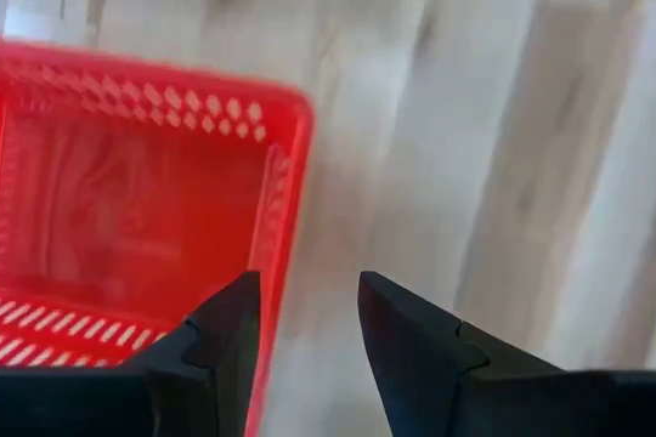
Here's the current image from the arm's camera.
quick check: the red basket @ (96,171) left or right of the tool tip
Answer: Left.
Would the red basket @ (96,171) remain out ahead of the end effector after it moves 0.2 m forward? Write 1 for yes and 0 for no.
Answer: 0
